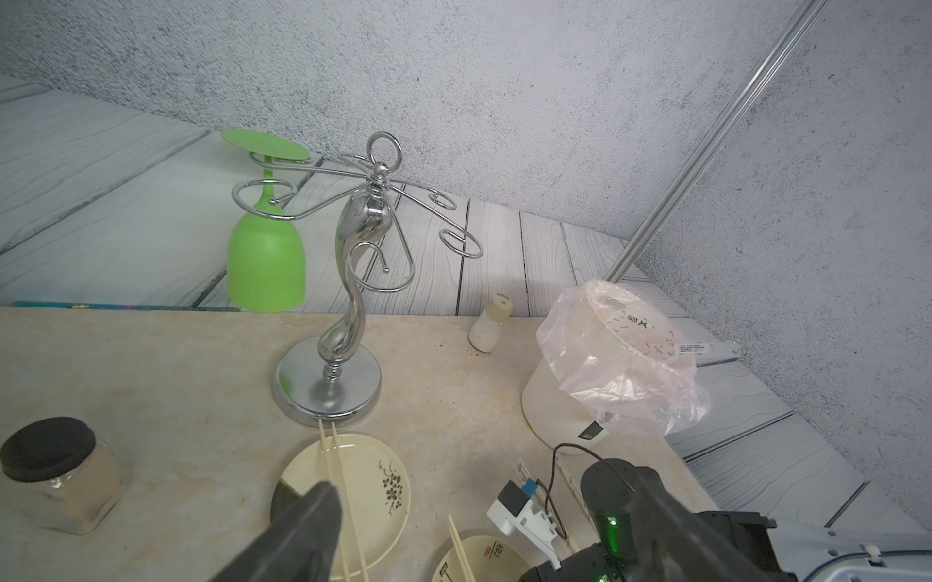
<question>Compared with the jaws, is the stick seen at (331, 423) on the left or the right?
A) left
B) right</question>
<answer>A) left</answer>
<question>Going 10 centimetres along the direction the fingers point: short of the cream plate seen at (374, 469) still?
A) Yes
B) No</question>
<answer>A) Yes</answer>
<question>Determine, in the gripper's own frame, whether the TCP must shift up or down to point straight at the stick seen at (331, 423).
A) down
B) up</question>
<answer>A) down</answer>
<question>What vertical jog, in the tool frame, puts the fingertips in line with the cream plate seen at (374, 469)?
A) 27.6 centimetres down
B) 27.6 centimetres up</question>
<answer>A) 27.6 centimetres down</answer>
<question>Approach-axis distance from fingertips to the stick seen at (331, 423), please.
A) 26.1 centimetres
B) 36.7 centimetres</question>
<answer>A) 26.1 centimetres</answer>
